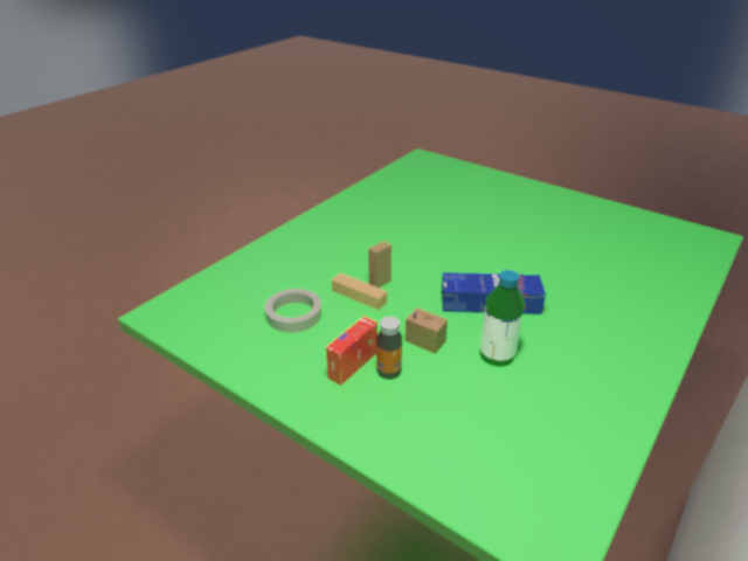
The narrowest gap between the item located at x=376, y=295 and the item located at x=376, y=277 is 2.3 cm.
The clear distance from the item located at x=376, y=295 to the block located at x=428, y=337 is 8.6 cm.
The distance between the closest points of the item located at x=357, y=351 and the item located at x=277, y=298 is 10.8 cm.
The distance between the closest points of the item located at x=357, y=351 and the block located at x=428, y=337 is 5.8 cm.
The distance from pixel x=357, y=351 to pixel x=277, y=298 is 23.1 cm.
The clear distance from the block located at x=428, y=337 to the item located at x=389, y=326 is 5.7 cm.
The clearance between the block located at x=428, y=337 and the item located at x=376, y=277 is 14.1 cm.
